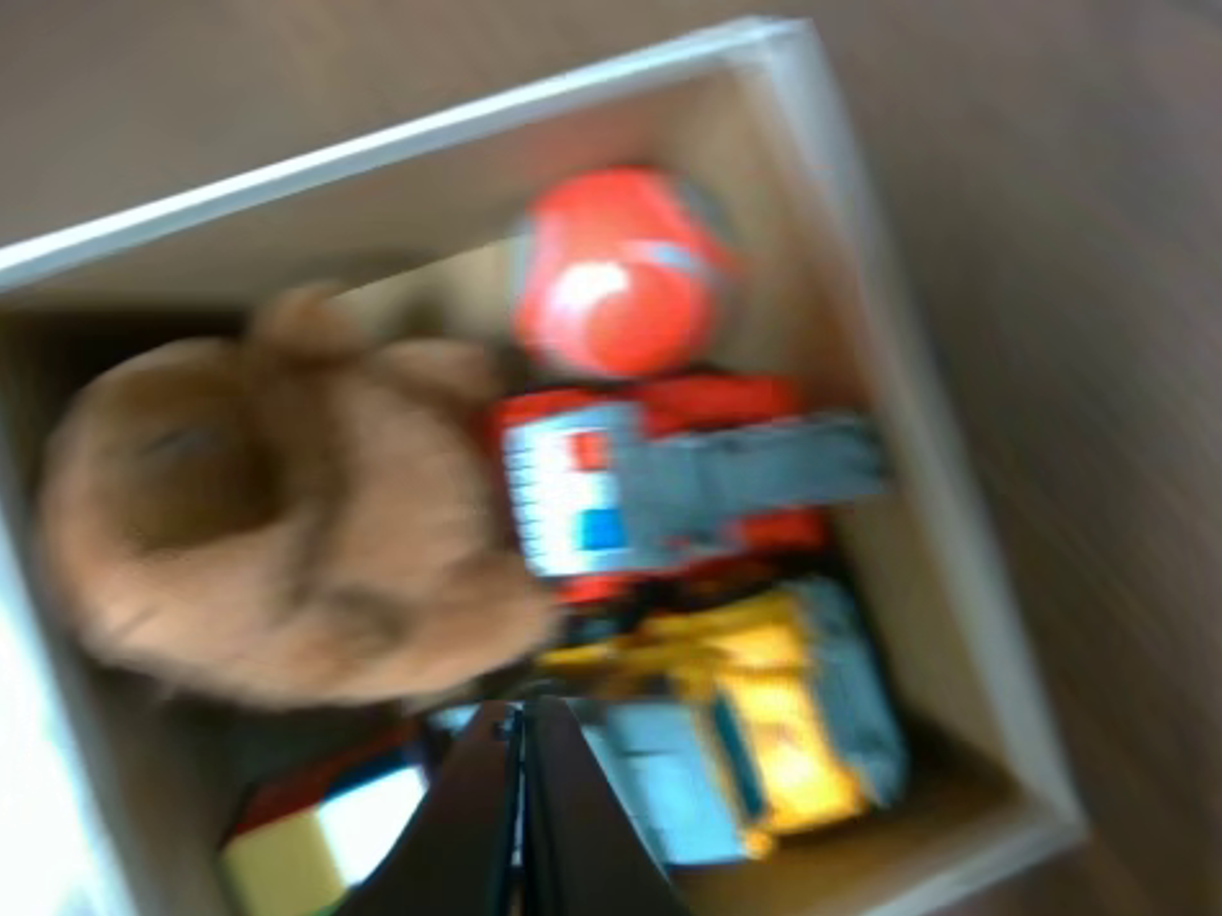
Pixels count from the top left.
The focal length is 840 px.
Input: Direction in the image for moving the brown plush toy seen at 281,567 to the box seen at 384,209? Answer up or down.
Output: Up.
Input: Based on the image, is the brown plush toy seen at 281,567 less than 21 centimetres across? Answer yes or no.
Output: Yes.
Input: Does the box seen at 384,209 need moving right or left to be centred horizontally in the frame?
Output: Right.
